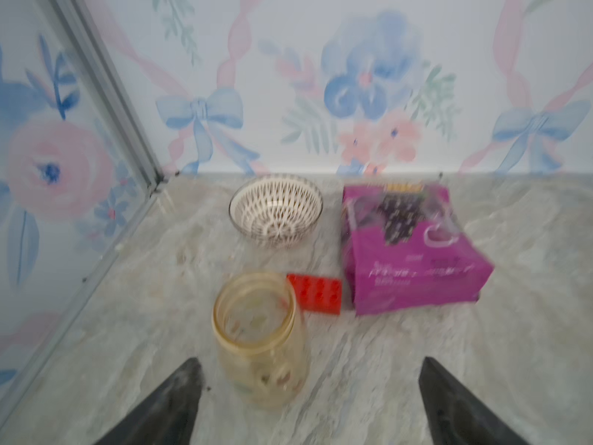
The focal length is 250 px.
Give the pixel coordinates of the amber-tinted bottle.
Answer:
[260,338]

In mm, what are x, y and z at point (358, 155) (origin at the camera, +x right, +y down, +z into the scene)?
(119, -117, 463)

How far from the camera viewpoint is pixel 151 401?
0.072m

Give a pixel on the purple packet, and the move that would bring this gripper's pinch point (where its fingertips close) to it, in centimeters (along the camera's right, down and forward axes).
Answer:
[411, 250], offset (10.4, -2.7, 13.5)

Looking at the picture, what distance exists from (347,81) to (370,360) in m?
0.368

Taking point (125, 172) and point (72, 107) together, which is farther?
point (125, 172)

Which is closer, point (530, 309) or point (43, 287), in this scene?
point (530, 309)

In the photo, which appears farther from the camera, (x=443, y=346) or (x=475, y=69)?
(x=475, y=69)

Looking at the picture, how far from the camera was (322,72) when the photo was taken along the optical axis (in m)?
0.387

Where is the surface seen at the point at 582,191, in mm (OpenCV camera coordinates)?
(454, -46, 364)

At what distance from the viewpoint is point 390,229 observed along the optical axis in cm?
24.6

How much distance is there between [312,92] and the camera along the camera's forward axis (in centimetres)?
40.7

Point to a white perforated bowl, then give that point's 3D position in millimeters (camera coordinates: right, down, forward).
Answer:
[276, 209], at (-26, -16, 343)

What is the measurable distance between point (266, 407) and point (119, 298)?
204 millimetres

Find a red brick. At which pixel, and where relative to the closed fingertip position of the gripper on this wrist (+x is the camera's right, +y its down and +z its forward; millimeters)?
[315,295], offset (14, 19, 161)

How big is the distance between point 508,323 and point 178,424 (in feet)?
1.002

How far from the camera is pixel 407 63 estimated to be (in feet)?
1.207

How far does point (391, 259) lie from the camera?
0.745 ft

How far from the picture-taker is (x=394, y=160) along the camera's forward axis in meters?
0.460

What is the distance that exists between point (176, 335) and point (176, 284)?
0.058m

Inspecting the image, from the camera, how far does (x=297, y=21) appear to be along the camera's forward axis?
0.350m
